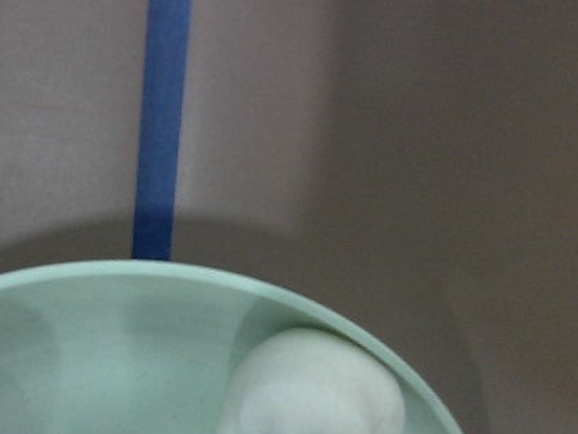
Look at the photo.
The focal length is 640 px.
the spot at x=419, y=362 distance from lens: 0.189 m
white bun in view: yes
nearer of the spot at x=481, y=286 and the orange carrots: no orange carrots in this image
